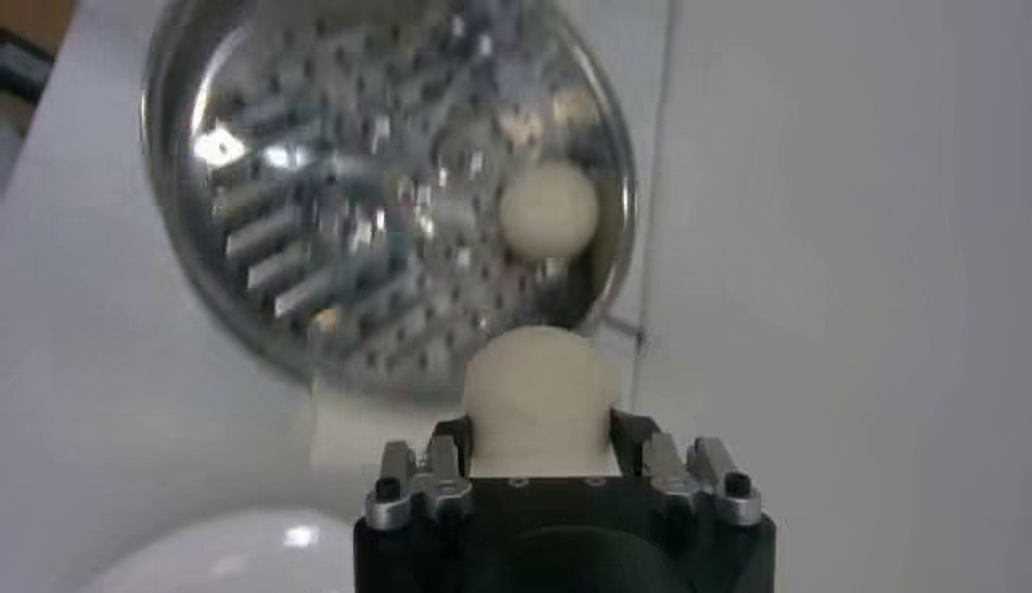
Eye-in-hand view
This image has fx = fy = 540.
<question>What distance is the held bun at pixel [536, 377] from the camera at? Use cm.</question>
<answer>Depth: 22.9 centimeters.</answer>
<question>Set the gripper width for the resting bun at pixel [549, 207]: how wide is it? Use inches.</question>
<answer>Best guess: 2.8 inches.</answer>
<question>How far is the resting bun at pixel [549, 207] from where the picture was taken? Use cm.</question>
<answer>Looks like 39.0 centimeters.</answer>
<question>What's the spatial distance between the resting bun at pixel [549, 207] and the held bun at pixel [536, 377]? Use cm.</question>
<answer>Close to 19.1 centimeters.</answer>
